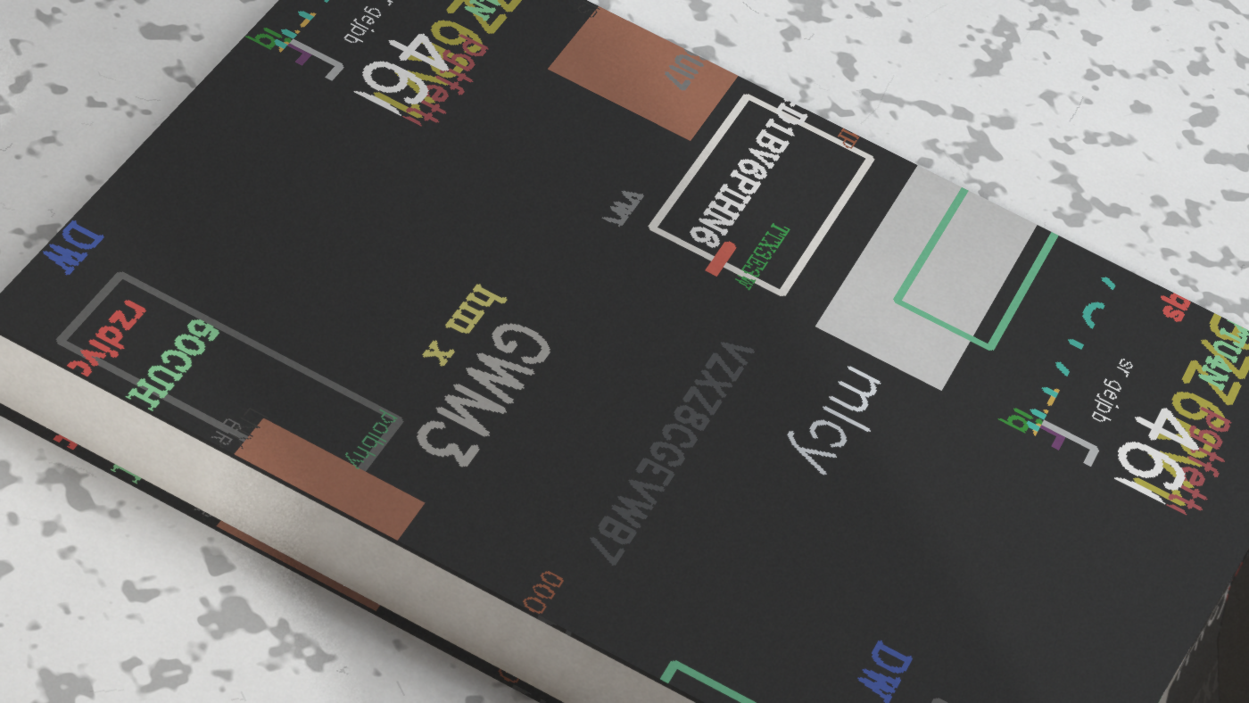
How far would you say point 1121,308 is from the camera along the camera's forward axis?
0.585 m

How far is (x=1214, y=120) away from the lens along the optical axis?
0.659 meters

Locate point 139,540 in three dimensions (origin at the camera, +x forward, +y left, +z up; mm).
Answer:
(518, 76, -29)

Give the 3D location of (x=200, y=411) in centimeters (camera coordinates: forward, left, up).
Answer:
(51.5, 6.6, -0.9)

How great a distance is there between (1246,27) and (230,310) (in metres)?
0.252

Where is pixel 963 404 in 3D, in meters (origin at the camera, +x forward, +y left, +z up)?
(0.558, -0.057, -0.009)

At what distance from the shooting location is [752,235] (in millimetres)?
575

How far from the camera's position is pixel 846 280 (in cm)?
57.2

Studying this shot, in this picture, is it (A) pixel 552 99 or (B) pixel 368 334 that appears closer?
(B) pixel 368 334

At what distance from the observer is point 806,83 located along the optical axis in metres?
0.636

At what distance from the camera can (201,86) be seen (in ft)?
1.856

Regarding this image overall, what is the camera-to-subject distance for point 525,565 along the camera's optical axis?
20.07 inches

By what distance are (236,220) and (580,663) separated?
0.097 metres

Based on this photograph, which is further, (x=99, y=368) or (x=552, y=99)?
(x=552, y=99)

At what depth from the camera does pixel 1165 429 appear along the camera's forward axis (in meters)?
0.566

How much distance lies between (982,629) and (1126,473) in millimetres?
49

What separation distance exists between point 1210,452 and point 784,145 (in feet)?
0.306

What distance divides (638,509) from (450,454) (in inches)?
1.21

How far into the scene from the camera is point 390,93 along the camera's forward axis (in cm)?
57.7

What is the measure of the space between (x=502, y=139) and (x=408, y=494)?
0.086 m

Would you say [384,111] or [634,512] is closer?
[634,512]
